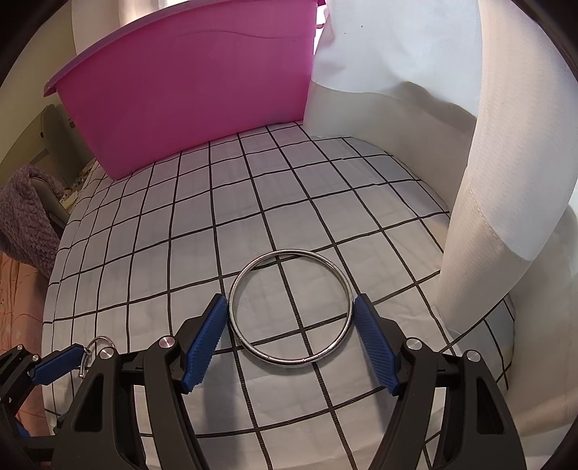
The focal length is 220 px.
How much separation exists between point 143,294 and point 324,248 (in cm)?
13.3

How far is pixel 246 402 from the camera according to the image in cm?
9.3

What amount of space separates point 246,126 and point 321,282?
8.83 inches

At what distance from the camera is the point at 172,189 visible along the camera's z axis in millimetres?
199

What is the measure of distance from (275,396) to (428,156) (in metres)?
0.229

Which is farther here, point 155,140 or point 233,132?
point 233,132

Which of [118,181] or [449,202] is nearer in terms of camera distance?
[449,202]

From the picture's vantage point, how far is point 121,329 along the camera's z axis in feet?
0.379

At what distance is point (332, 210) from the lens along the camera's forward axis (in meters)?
0.166

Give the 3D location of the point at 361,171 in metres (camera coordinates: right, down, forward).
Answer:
(0.067, -0.072, 0.195)

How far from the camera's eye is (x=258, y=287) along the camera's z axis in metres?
0.133

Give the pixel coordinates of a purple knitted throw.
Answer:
[25,221]

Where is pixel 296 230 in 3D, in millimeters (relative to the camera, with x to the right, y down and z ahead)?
(4, -12, 157)

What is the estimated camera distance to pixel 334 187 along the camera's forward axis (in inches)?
7.18

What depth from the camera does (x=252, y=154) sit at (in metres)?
0.222

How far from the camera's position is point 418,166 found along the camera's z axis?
18.9cm

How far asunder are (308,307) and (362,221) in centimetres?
7.7

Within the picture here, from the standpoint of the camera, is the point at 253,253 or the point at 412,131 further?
the point at 412,131

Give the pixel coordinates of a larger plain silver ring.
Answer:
(238, 318)
